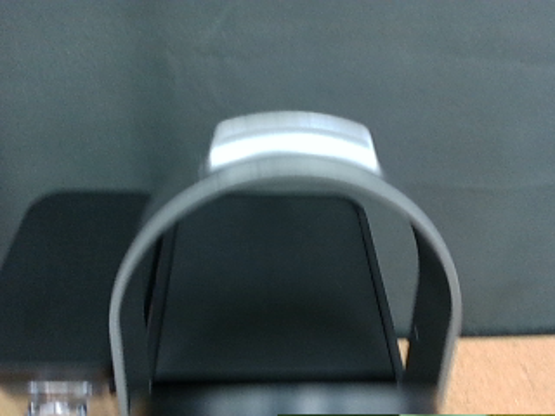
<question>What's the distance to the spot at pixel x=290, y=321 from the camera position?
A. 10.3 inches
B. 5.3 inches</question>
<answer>A. 10.3 inches</answer>
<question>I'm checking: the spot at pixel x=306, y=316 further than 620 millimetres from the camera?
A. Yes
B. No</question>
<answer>B. No</answer>
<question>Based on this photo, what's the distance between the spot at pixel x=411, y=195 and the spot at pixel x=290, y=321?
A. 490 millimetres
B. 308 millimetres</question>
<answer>B. 308 millimetres</answer>
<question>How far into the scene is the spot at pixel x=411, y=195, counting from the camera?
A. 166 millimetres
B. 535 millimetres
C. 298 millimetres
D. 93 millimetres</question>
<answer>B. 535 millimetres</answer>
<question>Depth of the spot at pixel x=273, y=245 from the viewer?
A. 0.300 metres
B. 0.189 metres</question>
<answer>A. 0.300 metres</answer>
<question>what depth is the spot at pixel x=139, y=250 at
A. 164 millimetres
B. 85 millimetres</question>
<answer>A. 164 millimetres</answer>
